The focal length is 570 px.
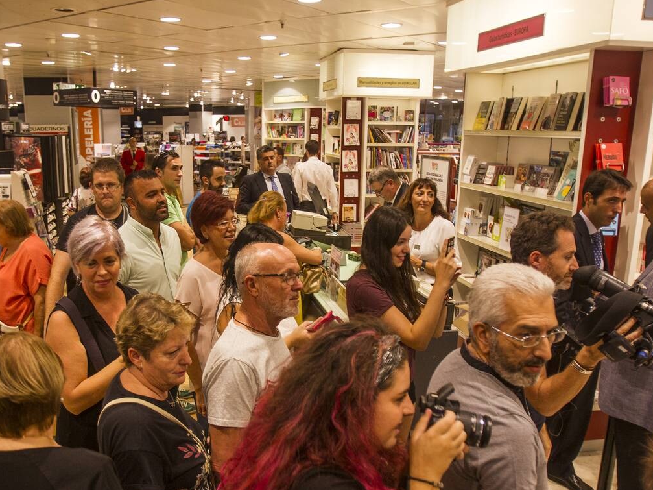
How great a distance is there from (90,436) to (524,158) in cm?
430

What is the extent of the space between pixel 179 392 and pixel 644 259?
3471 millimetres

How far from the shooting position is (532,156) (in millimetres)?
5061

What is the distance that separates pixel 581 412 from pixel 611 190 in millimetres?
1315

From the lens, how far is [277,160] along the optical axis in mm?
6895

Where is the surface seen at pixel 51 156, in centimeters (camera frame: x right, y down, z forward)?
(-500, -160, 1026)

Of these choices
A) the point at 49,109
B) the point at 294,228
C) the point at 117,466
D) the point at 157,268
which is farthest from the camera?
the point at 49,109

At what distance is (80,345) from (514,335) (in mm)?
1504

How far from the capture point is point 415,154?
9824 mm

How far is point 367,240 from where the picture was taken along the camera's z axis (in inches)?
103

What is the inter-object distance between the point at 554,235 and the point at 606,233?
1552mm

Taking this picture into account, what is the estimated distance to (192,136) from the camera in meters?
25.7

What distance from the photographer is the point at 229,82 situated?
1748cm

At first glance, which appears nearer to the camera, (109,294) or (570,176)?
(109,294)

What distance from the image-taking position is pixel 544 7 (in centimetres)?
397

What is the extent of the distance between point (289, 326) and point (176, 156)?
3341 mm

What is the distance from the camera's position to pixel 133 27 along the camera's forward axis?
7.18 m

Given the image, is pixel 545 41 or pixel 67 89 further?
pixel 67 89

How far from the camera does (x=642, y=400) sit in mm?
2469

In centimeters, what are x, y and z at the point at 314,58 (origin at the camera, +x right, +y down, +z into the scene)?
(-24, -350, 1087)

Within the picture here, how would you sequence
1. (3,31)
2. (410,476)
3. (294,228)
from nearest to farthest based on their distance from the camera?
(410,476)
(294,228)
(3,31)

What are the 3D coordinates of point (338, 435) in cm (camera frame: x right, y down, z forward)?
(2, 37, 110)

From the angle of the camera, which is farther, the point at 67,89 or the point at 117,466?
the point at 67,89
